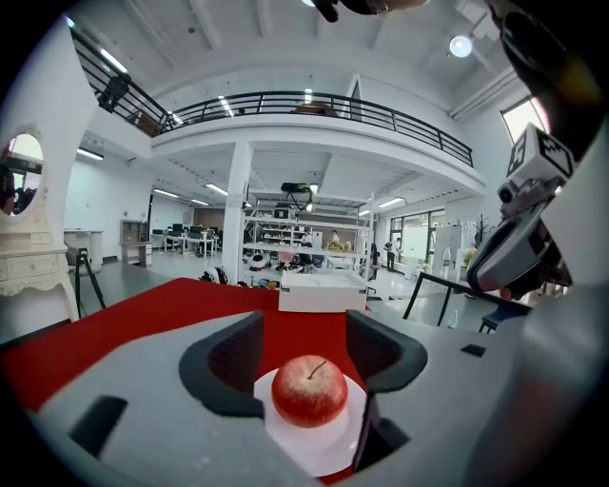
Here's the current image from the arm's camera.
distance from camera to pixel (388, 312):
1758 millimeters
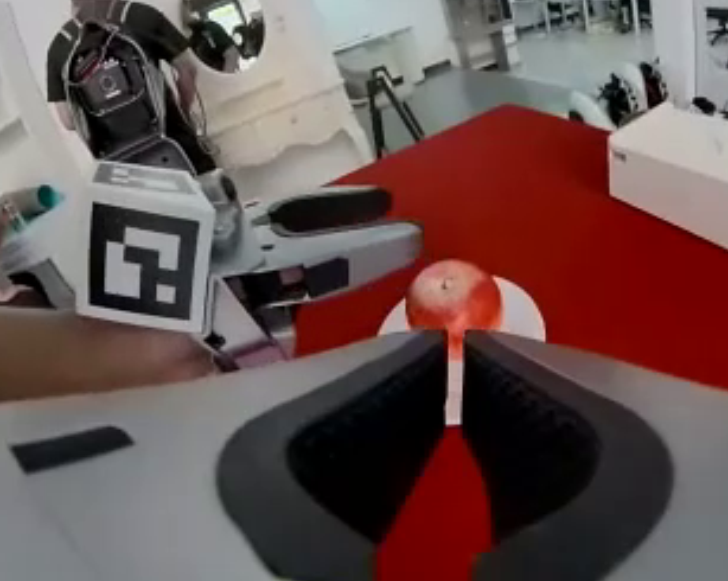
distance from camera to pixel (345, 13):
3567 millimeters
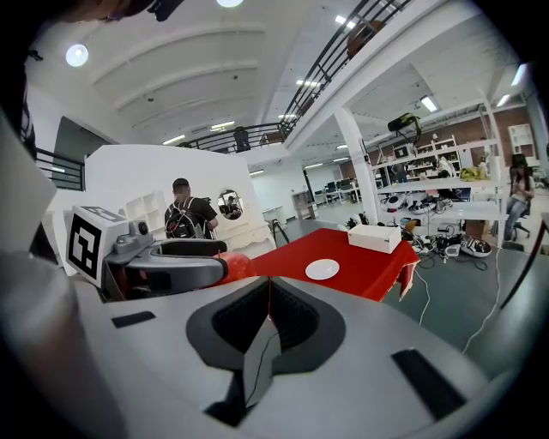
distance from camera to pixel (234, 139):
4101 millimeters
